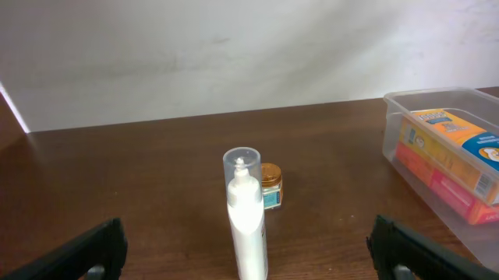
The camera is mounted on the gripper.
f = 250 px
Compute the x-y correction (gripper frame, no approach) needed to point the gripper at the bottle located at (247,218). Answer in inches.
left 0.1 in; down 2.6 in

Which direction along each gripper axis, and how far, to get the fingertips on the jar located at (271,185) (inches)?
right 1.1 in; down 4.5 in; forward 7.3 in

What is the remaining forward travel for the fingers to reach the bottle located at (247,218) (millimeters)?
78 mm

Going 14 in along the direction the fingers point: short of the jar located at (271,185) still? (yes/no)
no

